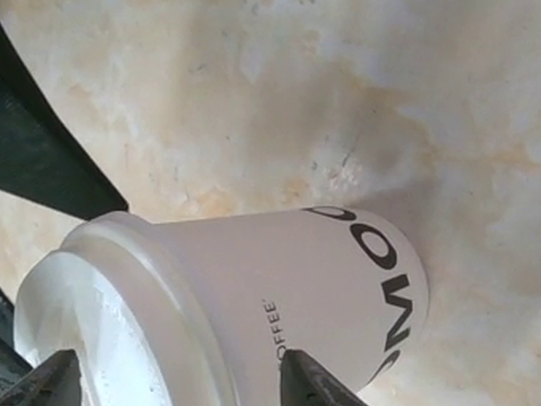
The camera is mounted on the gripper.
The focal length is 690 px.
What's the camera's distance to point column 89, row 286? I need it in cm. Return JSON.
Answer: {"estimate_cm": 16.7}
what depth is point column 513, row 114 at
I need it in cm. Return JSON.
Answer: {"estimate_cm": 22.0}
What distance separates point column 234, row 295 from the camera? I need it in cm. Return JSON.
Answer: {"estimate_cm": 17.0}
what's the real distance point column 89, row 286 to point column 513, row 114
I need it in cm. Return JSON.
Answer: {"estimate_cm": 13.7}
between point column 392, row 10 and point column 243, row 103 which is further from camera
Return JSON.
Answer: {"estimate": "point column 243, row 103"}
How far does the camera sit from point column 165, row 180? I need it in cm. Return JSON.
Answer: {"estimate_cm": 33.5}
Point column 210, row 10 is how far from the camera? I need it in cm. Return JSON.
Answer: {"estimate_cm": 29.8}
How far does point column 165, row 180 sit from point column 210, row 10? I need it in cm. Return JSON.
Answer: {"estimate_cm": 8.3}
